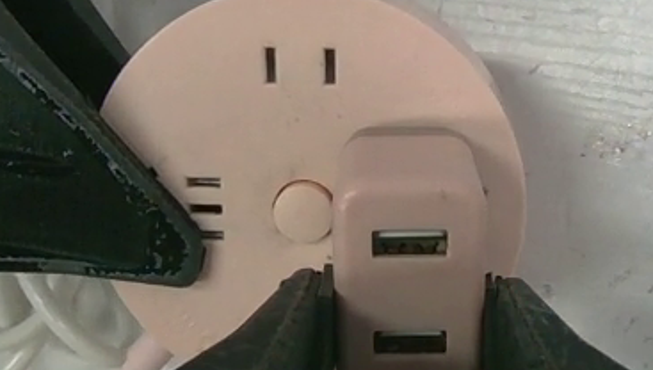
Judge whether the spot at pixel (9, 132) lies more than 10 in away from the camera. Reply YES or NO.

NO

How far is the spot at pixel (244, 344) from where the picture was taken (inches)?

Somewhere near 4.1 in.

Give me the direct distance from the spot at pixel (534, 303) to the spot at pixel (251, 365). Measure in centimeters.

4.7 cm

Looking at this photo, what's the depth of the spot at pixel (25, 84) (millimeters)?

Approximately 161 mm.

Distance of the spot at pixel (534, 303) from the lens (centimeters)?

It's 11.9 cm away.

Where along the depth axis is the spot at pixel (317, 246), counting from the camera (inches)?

Its depth is about 6.9 in.

